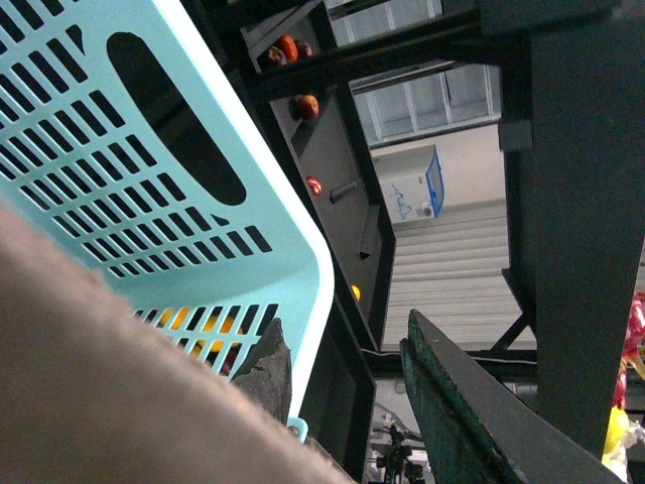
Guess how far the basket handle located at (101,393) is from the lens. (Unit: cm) 7.7 cm
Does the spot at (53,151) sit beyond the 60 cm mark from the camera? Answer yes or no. no
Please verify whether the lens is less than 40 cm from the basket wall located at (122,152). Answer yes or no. yes
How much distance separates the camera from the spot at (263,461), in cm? 7.7 cm
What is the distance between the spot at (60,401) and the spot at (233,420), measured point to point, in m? 0.032 m
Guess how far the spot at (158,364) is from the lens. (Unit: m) 0.085 m
